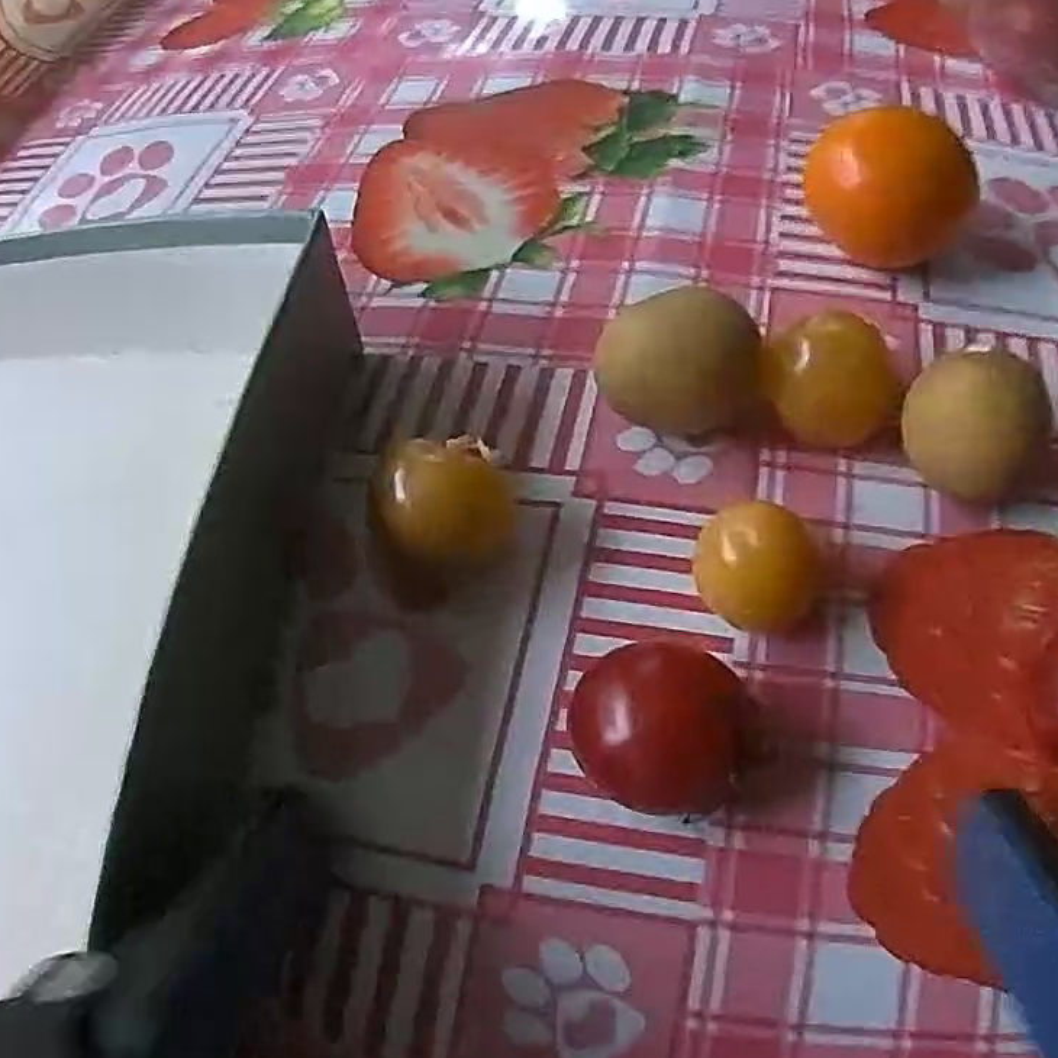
Operator: To slide the tangerine at (886, 177) toward the red tomato at (651, 713), which way should I push it, right or left, from the camera's view?
Robot: left
Operator: Is the tangerine at (886, 177) lost if only the right half of the frame is kept?
Robot: no
